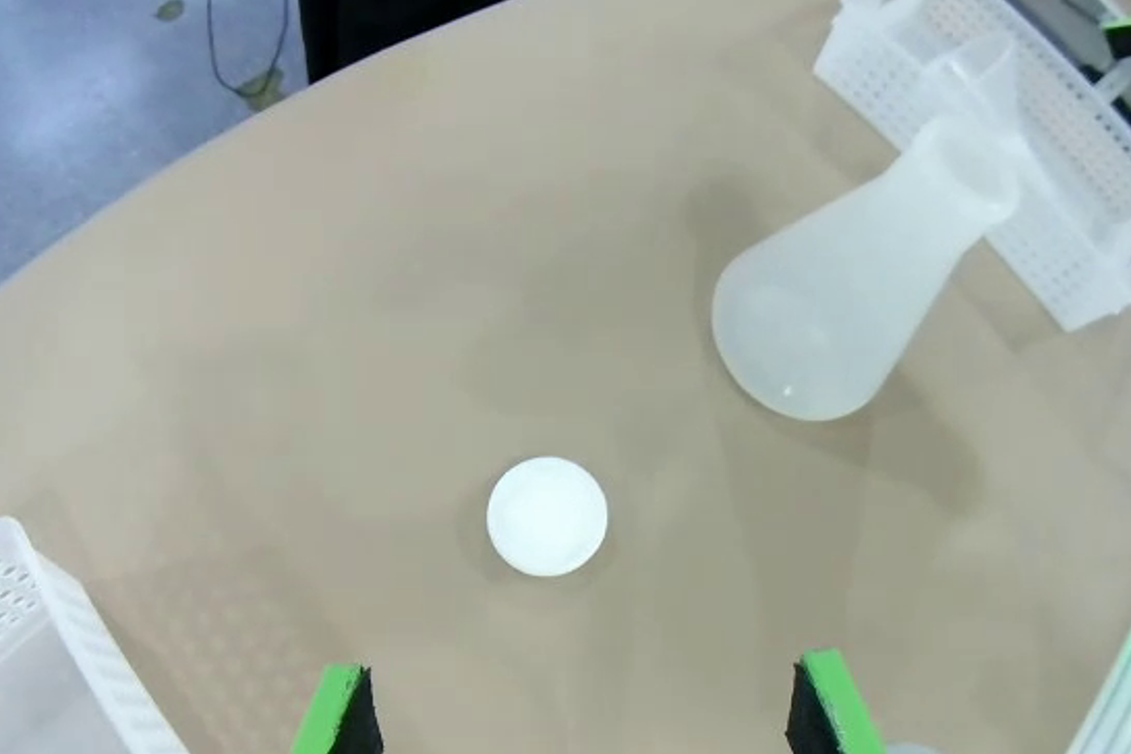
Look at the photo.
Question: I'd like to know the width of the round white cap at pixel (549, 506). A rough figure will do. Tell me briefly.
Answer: Best guess: 5cm.

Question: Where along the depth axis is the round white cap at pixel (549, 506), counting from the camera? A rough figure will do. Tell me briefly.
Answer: 33cm from the camera.

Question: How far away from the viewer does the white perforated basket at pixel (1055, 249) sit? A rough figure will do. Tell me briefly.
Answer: The depth is 42cm.

